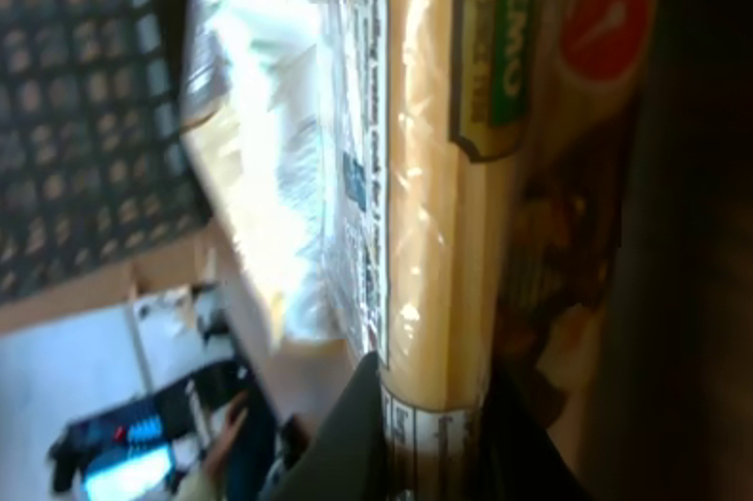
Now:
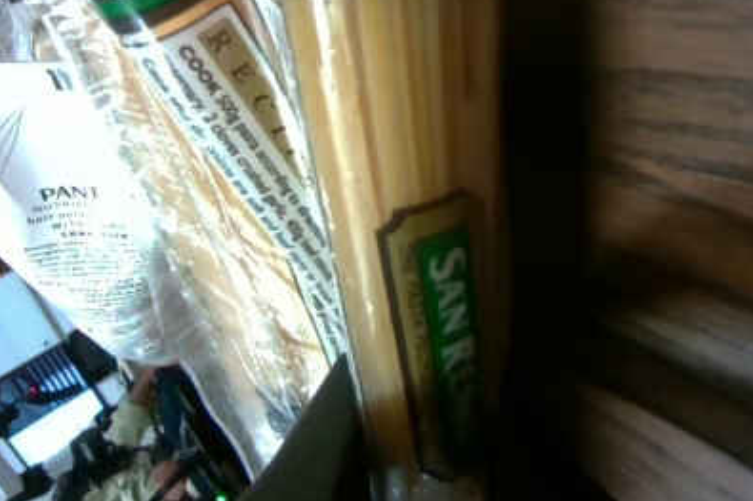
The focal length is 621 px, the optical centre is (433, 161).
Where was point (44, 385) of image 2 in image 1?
[129, 431]
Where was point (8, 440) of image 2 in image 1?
[84, 480]
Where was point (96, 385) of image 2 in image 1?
[172, 443]
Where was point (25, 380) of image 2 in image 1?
[113, 421]
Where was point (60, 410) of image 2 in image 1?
[136, 460]
